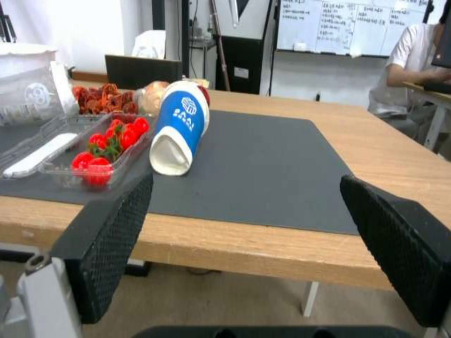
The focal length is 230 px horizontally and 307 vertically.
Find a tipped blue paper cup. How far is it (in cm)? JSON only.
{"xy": [181, 126], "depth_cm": 32.2}
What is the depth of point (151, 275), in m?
1.136
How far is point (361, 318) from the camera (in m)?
1.047
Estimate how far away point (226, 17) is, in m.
2.513
